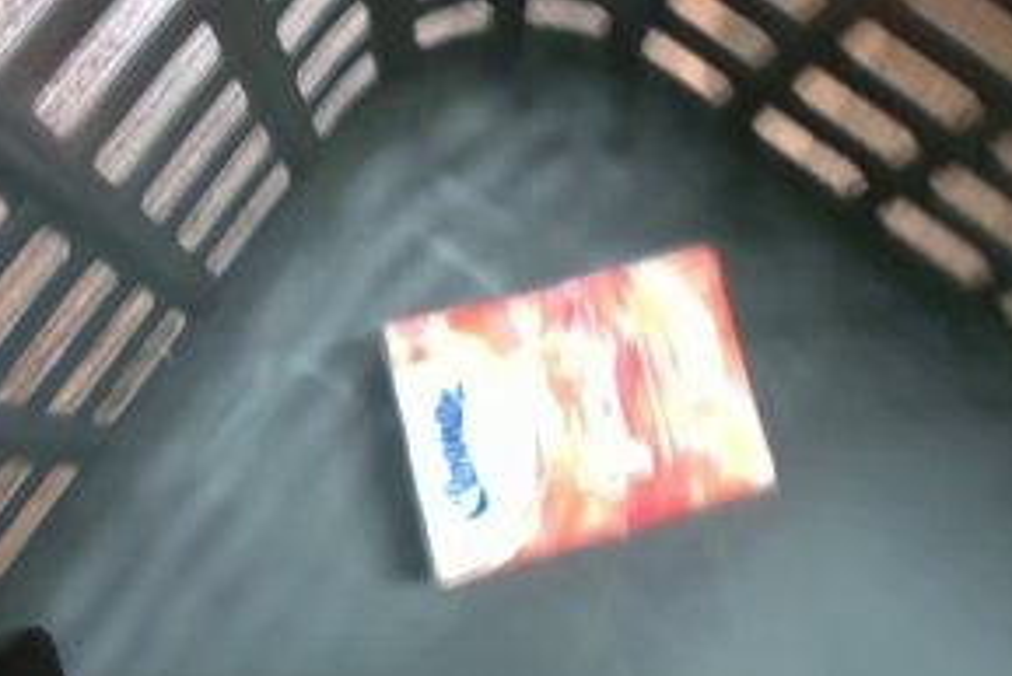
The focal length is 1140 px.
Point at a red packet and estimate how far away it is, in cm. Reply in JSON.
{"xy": [586, 436], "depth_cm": 23.7}
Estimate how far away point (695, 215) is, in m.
0.276
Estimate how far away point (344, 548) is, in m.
0.248
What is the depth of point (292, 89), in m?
0.208
